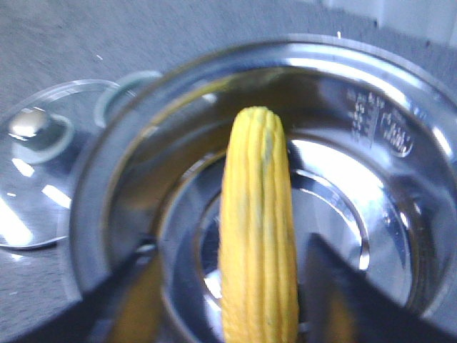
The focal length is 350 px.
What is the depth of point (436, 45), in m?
0.430
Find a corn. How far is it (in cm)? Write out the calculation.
Position in the image: (258, 255)
Endpoints: (220, 227), (292, 224)
Apparent span = sqrt((292 - 220)^2 + (227 - 224)^2) = 72 px
Real span ≈ 4.6 cm
Distance = focal length * real span / apparent span = 350 * 4.6 / 72 = 22.4 cm
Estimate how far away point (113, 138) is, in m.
0.245
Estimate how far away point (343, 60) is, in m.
0.246
